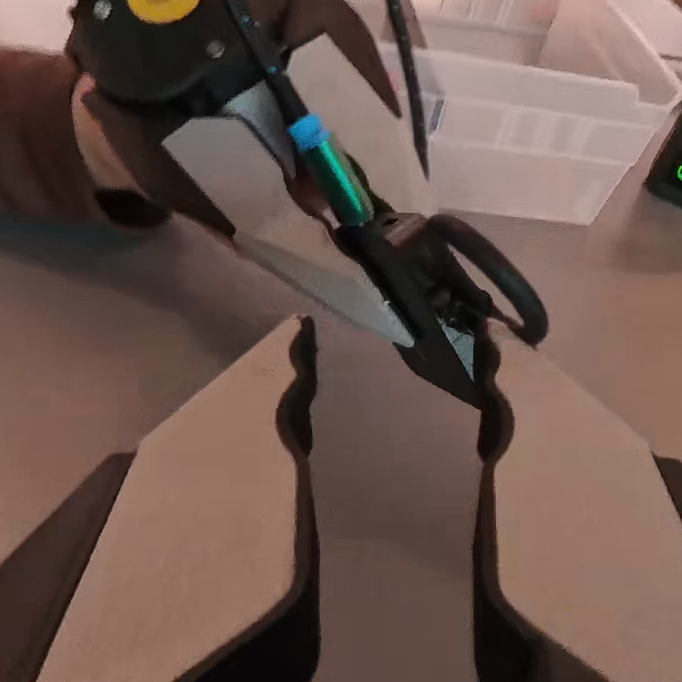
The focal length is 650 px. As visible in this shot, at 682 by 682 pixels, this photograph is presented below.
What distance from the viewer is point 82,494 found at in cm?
8.9

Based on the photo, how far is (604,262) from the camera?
420 millimetres

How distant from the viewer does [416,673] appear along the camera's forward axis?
8.84 inches

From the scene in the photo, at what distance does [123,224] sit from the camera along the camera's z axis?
359 mm

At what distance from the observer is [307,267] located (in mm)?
202

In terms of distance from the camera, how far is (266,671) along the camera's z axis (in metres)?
0.068

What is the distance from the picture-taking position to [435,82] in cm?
35.9

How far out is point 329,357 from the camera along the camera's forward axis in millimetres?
325
